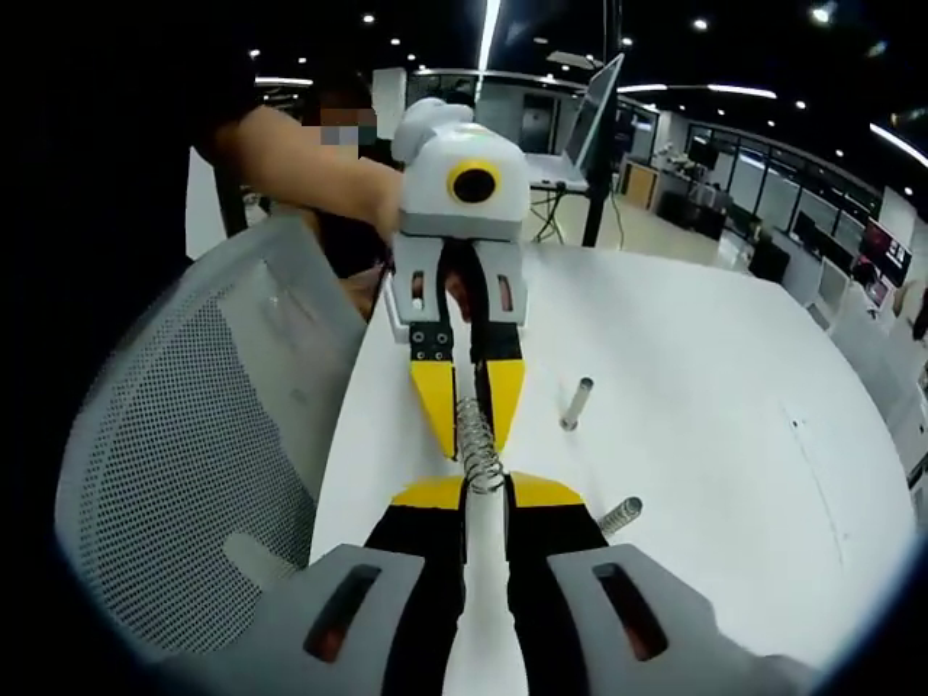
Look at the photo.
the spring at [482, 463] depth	13 centimeters
